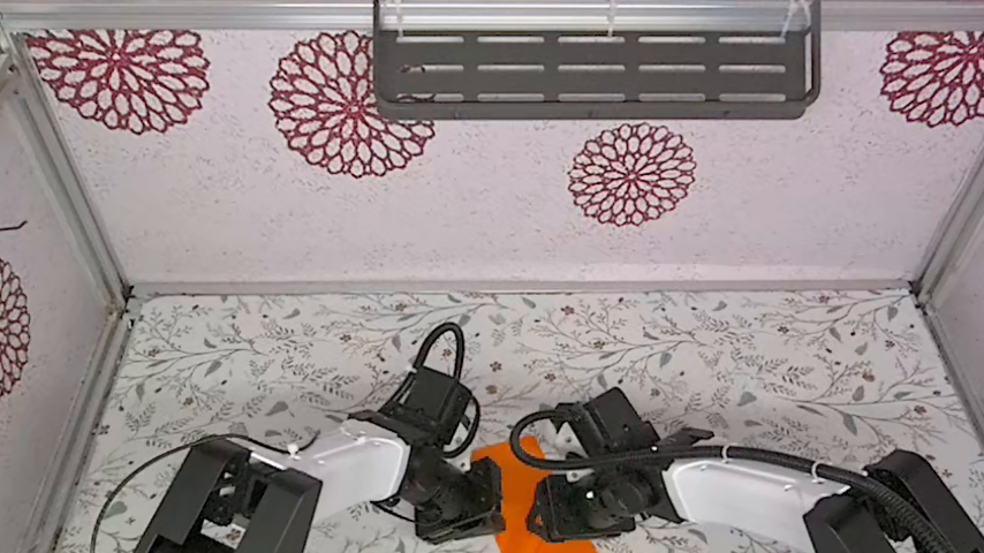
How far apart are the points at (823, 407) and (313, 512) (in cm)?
77.4
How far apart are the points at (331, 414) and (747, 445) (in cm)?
52.7
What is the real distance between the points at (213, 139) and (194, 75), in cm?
9.1
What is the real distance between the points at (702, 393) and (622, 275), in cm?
24.3
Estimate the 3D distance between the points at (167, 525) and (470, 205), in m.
0.732
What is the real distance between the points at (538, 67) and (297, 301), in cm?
48.7
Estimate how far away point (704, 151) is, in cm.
112.1
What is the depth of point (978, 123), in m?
1.085
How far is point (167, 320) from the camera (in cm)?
120.7
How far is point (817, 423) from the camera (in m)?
1.094
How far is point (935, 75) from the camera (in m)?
1.034
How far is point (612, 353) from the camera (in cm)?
116.6
